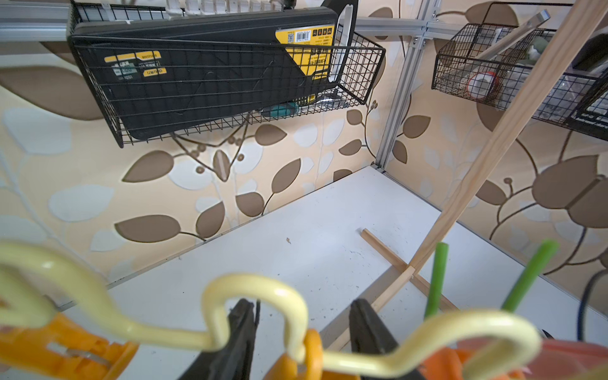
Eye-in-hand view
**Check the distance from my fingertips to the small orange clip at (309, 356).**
~2.5 centimeters

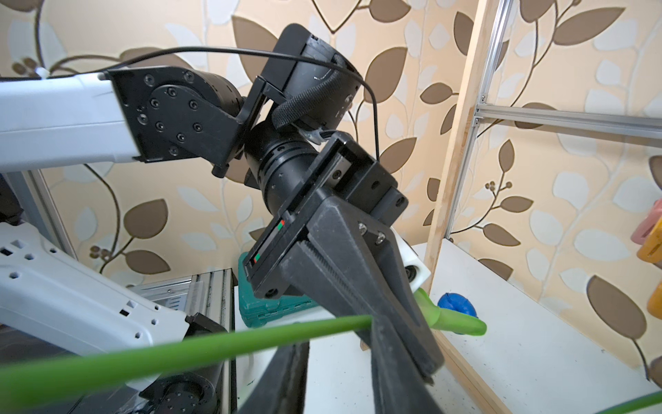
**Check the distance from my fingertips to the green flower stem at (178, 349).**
~6.2 centimeters

